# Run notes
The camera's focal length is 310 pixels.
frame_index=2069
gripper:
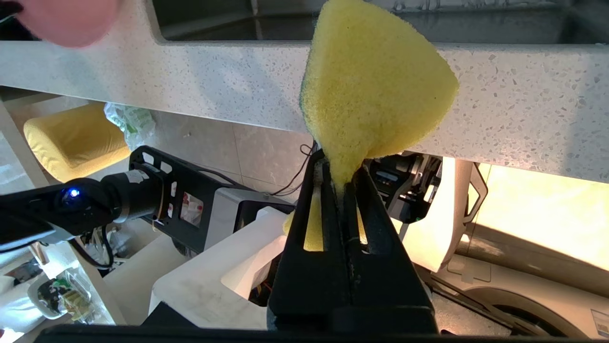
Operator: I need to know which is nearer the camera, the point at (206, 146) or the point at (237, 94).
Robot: point at (237, 94)
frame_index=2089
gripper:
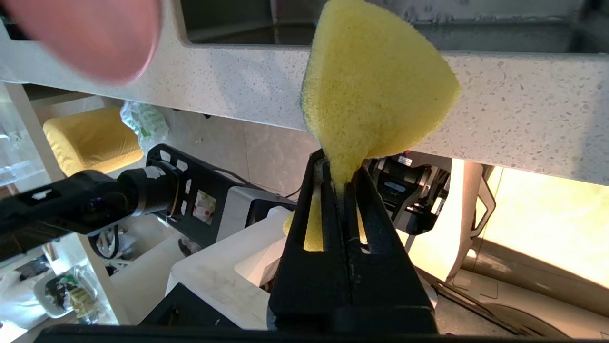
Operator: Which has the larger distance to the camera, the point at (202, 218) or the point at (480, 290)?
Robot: point at (480, 290)
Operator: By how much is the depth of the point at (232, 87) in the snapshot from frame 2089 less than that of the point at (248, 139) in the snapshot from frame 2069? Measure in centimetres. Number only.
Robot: 118.3
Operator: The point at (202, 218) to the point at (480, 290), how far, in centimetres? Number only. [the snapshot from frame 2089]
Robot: 107.5
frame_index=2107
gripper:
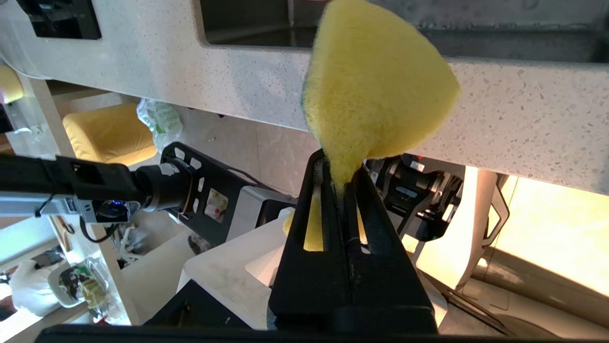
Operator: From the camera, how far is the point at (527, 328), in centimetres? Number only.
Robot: 98.5
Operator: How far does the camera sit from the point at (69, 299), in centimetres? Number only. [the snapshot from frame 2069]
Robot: 129.4
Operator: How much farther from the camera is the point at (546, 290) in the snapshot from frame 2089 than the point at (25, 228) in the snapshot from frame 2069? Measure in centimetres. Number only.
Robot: 71.4
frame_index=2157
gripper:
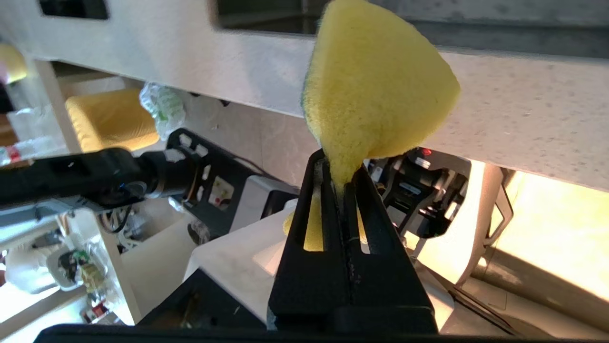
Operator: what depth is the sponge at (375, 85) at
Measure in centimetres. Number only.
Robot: 11.8
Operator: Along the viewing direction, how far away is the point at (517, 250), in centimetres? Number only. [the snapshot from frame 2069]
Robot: 114.0
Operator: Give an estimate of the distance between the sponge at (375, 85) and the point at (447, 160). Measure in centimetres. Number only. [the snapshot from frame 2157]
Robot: 93.1
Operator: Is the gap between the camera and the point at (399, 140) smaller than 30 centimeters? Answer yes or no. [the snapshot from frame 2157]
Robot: yes
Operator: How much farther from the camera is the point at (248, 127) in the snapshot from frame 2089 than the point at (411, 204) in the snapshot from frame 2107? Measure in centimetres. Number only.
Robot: 61.9
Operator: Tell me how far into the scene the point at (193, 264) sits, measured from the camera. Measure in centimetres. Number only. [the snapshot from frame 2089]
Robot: 30.7
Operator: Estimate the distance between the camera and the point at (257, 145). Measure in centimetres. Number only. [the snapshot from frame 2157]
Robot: 172.7
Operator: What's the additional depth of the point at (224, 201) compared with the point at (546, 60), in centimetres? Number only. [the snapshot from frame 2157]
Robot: 30.7
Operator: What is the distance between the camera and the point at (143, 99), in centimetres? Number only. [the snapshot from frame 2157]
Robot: 196.5
